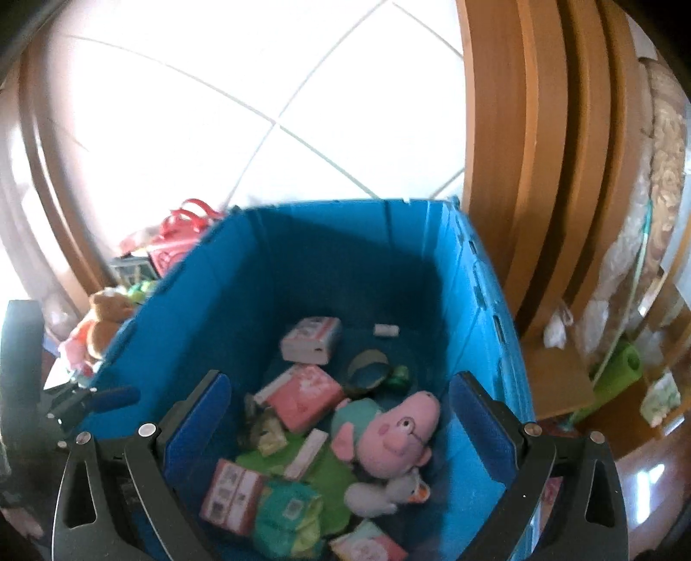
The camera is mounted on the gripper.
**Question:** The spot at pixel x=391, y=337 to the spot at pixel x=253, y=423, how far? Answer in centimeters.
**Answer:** about 30.4 cm

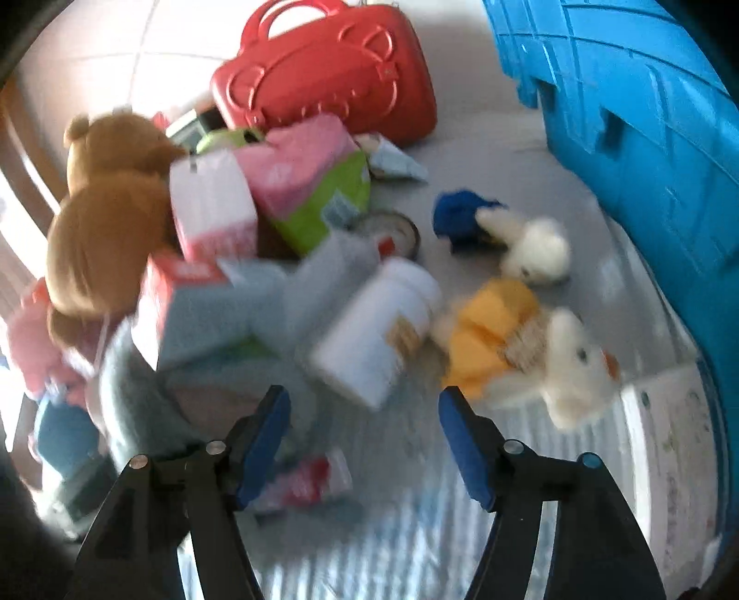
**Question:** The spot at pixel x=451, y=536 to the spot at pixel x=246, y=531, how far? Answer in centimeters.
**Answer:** about 11.1 cm

